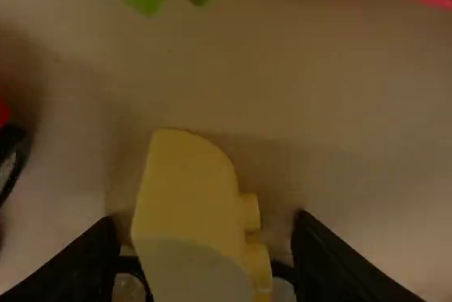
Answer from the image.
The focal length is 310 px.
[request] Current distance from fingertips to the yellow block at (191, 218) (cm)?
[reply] Around 3.9 cm to the yellow block at (191, 218).
